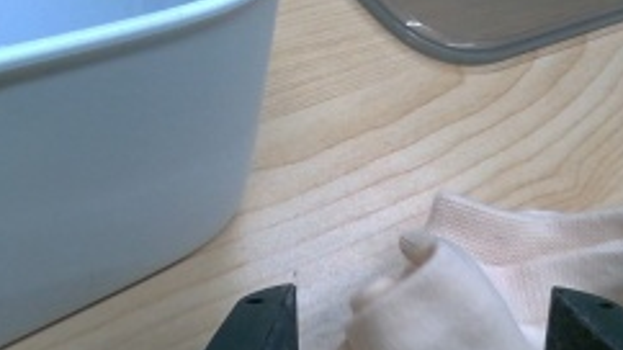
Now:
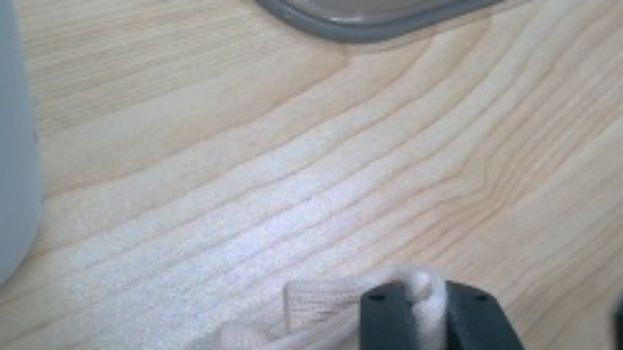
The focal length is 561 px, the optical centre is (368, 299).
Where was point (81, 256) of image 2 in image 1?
[265, 218]
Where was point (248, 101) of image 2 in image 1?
[383, 110]
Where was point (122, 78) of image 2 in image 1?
[289, 89]
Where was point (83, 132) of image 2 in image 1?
[264, 129]
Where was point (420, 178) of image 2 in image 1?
[522, 176]
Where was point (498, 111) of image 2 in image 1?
[590, 124]
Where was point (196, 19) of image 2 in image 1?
[343, 44]
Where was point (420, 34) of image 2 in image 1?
[523, 58]
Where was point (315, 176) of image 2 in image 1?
[436, 170]
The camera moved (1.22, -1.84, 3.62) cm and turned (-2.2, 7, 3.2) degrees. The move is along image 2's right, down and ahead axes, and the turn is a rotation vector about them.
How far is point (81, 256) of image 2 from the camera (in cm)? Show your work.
Match in image 1: (265, 218)
Lens distortion: small
With the camera's turn undone = (265, 218) rotated by (2.2, -7, -3.2) degrees = (186, 201)
Shift in x = 186 − 81 = 105 px
Pixels from centre = 186 − 368 = -182 px
Depth = (focal length × move right − pixels from centre × move ahead) / shift = (561 × 1.22 − (-182) × 3.62) / 105 = (684.42 − (-658.84)) / 105 = 1343.26 / 105 = 12.8 cm
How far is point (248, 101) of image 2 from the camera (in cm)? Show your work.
Match in image 1: (383, 110)
Lens distortion: small
With the camera's turn undone = (383, 110) rotated by (2.2, -7, -3.2) degrees = (303, 86)
Shift in x = 303 − 248 = 55 px
Pixels from centre = 303 − 368 = -65 px
Depth = (focal length × move right − pixels from centre × move ahead) / shift = (561 × 1.22 − (-65) × 3.62) / 55 = (684.42 − (-235.3)) / 55 = 919.72 / 55 = 16.7 cm
